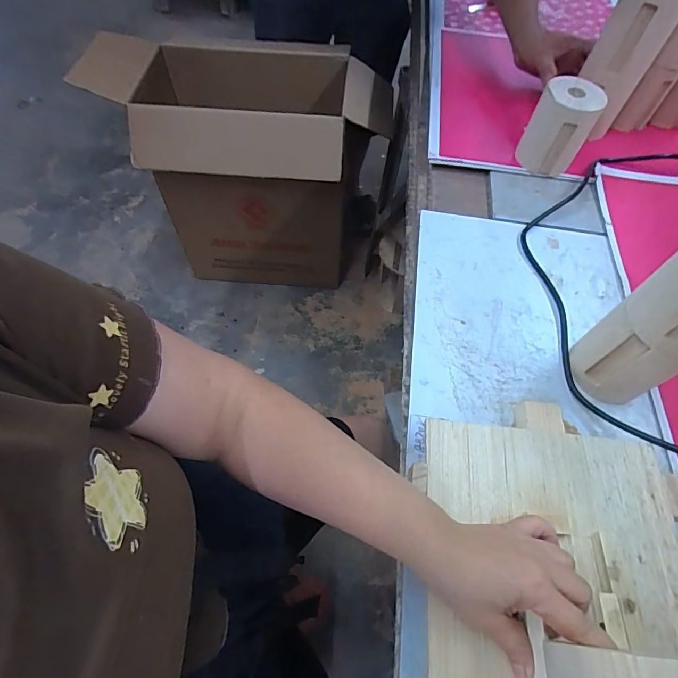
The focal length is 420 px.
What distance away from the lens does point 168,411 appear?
265 mm

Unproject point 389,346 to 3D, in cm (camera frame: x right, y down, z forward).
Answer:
(15.2, 2.1, 125.8)

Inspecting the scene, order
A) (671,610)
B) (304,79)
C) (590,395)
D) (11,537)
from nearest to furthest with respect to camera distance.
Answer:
(11,537), (671,610), (590,395), (304,79)

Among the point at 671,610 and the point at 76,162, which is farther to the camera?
the point at 76,162

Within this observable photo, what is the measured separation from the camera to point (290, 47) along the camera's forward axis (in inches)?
41.64

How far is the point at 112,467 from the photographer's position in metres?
0.22

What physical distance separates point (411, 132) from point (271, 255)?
616 millimetres

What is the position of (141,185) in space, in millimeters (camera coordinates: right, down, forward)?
(-737, -574, 1575)

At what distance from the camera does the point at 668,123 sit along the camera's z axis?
2.298 feet

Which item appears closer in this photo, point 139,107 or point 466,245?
point 466,245

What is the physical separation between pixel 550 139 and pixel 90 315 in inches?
24.83

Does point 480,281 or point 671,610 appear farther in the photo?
point 480,281

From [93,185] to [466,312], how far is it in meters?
1.67

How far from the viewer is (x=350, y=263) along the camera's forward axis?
140.1 centimetres

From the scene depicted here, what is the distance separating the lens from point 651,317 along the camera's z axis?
0.35 metres

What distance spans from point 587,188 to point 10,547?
28.69 inches

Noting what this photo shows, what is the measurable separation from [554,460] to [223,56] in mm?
1177

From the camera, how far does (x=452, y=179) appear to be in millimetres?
631

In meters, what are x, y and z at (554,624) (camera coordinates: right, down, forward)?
(0.140, 0.186, 0.274)

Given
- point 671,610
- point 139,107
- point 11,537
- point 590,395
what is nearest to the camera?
point 11,537

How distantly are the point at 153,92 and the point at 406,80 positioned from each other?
0.66m

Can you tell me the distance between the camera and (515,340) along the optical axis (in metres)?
0.48

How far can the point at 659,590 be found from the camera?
0.33m
